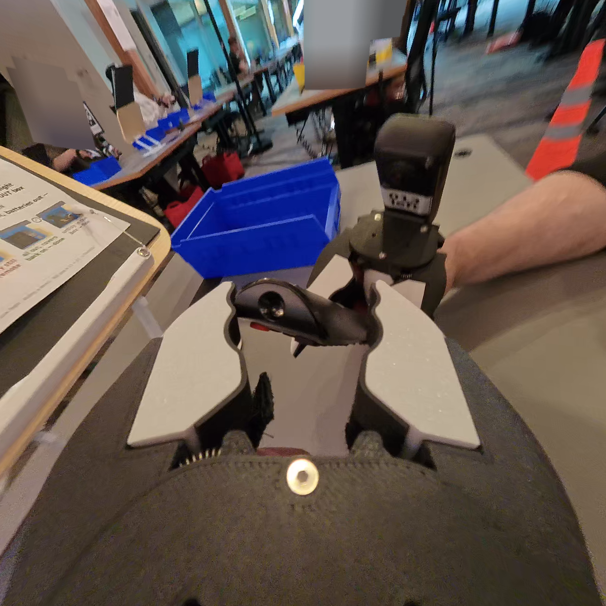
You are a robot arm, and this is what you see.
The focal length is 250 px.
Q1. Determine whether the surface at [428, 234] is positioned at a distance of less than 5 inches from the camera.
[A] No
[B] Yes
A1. [A] No

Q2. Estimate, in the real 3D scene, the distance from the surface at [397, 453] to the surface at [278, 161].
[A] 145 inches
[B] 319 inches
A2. [A] 145 inches

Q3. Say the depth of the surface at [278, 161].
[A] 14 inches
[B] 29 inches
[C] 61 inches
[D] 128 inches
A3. [D] 128 inches

